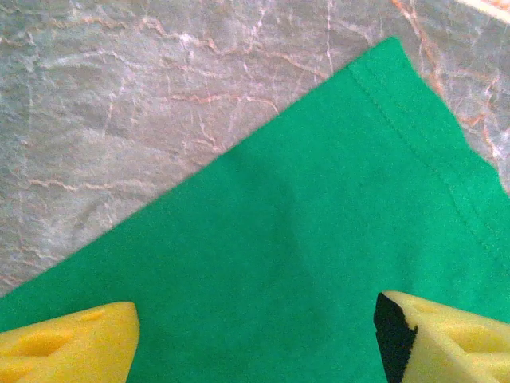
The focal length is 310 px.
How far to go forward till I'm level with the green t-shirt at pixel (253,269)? 1.7 centimetres.
